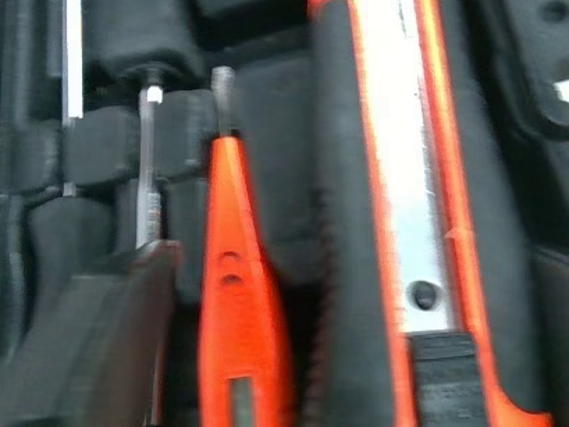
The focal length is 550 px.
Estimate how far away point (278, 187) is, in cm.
10.8
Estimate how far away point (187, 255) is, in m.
0.115
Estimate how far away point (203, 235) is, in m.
0.114
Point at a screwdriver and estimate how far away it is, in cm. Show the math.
Pixel: (244, 347)
Edges: (201, 307), (279, 305)
Span in the image = sqrt((279 - 201)^2 + (307 - 305)^2) = 78 px
Real span ≈ 1.6 cm
Depth = focal length * real span / span in the image = 550 * 1.6 / 78 = 11.3 cm
